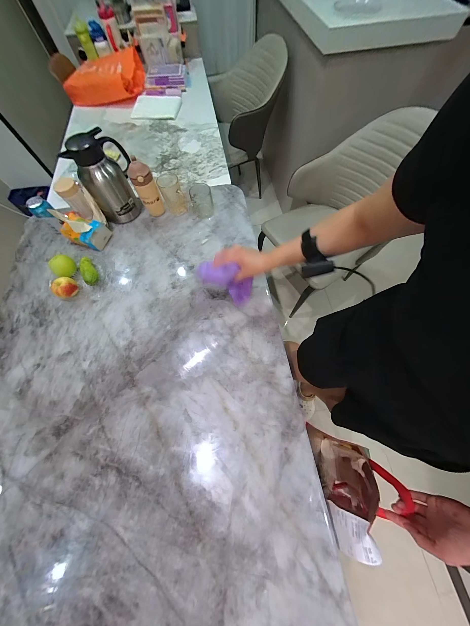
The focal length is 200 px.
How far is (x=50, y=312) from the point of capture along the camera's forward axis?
2.168 ft

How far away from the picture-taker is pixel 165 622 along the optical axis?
39.7cm

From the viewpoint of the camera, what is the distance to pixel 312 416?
1174 mm

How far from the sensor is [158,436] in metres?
0.517

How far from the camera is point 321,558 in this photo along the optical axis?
0.423 metres

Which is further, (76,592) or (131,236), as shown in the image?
(131,236)

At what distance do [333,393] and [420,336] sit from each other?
424 mm

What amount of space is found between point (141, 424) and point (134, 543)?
0.232m

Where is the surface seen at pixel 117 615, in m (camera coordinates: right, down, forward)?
(-0.235, 0.605, 0.401)

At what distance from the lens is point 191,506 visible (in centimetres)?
46.1

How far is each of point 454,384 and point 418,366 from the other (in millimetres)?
52

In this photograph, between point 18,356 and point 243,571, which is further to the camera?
point 18,356

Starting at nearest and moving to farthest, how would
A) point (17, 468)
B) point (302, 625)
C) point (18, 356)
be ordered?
point (302, 625), point (17, 468), point (18, 356)

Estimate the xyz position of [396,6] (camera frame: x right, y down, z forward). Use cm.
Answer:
(83.0, -157.7, 103.0)

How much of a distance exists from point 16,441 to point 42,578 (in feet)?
0.976

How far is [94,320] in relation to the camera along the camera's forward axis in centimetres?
64.2

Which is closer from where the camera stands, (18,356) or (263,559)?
(263,559)

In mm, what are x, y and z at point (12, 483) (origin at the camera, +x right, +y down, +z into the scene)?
(-543, 416, 489)

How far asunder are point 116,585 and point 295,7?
245.7 cm

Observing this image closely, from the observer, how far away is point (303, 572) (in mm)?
416

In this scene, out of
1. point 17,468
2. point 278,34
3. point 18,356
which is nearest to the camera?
point 17,468

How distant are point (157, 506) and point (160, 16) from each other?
229.5 cm

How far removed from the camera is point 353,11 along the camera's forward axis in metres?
1.041
